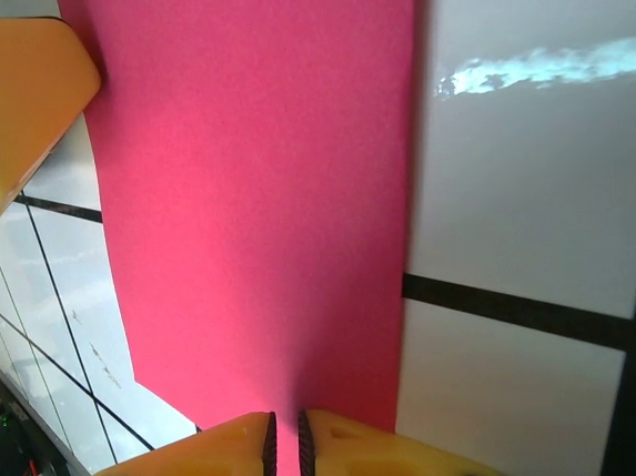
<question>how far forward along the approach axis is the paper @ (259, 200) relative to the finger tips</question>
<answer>Approx. 0.8 centimetres</answer>
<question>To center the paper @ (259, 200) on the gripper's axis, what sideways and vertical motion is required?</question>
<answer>Left: 0.6 centimetres, up: 4.9 centimetres</answer>
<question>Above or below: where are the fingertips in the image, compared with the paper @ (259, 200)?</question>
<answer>Below</answer>
